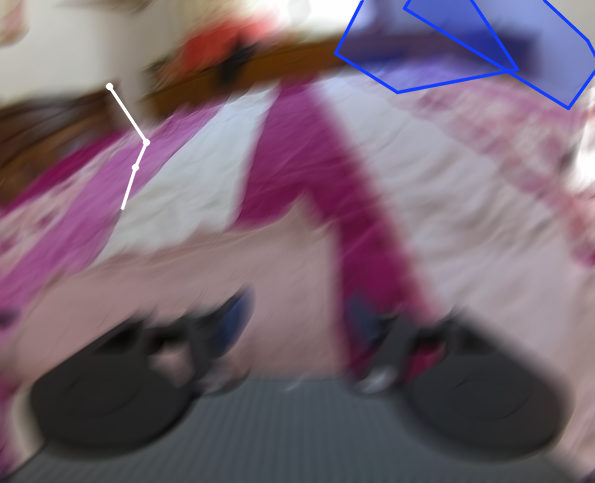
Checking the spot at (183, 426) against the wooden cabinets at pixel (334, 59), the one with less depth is the spot at (183, 426).
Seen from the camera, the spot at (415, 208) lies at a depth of 28 cm.
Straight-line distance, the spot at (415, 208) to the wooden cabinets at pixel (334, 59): 218 cm.
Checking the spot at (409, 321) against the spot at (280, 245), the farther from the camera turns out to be the spot at (280, 245).
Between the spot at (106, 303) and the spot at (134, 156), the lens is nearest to the spot at (106, 303).
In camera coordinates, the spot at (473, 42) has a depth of 144 cm.
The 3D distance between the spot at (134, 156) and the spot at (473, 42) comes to 237 cm.
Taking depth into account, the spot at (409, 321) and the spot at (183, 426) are 8 cm apart.
